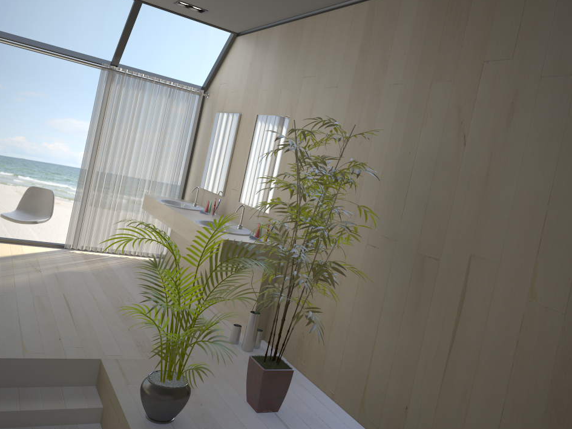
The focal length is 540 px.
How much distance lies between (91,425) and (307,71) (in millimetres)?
3004

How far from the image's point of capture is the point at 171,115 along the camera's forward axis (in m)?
6.25

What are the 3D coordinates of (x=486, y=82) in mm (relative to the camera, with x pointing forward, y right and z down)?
(2785, 1057, -696)

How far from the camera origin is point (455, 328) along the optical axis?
277 centimetres

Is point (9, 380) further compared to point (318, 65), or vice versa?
point (318, 65)

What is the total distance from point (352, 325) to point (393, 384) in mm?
488

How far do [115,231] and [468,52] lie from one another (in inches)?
177

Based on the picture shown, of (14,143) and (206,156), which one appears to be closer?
(206,156)

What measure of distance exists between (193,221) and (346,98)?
5.74ft

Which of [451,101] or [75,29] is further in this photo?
[75,29]

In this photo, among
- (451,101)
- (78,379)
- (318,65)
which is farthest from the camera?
(318,65)

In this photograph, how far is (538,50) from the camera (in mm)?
2537

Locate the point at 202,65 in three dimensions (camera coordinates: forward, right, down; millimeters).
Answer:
(15951, -2529, -4503)

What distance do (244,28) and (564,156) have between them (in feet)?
13.0

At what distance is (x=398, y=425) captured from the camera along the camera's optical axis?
3.02 meters

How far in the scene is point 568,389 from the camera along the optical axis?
224cm

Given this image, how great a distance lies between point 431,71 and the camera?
124 inches

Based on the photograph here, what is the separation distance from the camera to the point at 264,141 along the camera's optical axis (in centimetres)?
493

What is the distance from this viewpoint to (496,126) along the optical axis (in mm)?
2698

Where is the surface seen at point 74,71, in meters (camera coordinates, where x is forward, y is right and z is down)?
(14.98, -6.01, -4.05)

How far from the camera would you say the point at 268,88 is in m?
5.00

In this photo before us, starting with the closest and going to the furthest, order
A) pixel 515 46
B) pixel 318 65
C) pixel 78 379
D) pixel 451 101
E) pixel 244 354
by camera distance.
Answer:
pixel 515 46 → pixel 451 101 → pixel 78 379 → pixel 244 354 → pixel 318 65

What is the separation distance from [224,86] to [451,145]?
3607mm
